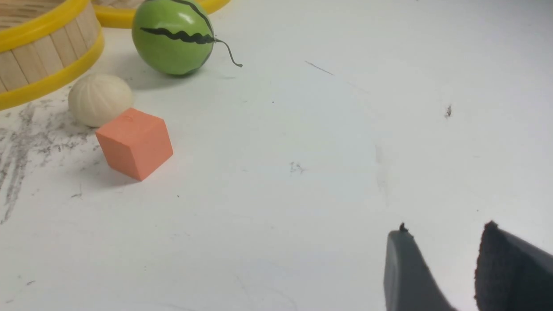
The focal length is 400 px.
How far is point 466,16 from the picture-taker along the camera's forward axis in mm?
480

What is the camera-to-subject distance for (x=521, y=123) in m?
0.327

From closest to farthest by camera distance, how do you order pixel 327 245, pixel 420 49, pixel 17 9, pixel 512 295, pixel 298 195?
pixel 512 295 → pixel 327 245 → pixel 298 195 → pixel 420 49 → pixel 17 9

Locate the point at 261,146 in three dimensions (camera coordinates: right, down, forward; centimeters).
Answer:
(-1.2, -0.7, 32.4)

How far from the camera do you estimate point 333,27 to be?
478mm

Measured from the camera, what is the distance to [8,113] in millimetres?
378

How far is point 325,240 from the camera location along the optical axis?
25.3 centimetres

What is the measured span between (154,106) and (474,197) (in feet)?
0.914

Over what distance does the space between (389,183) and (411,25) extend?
10.28 inches

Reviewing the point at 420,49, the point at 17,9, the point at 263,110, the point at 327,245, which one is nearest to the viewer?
the point at 327,245

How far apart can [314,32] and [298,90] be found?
122 mm

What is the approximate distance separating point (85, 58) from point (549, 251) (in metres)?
0.434

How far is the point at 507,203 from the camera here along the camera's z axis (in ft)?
0.875

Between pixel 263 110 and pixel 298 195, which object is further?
pixel 263 110

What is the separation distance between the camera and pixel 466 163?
297 mm

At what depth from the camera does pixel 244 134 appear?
0.338 meters

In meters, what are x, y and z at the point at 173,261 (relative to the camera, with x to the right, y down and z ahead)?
(-0.063, 0.065, 0.249)

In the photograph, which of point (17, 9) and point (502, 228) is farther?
point (17, 9)

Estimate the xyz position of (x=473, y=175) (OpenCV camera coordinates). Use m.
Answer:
(0.142, 0.014, 0.288)

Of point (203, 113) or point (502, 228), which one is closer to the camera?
point (502, 228)

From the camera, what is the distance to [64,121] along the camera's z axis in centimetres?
36.4

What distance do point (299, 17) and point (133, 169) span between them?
1.005ft

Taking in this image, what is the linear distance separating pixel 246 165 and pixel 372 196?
0.317 ft
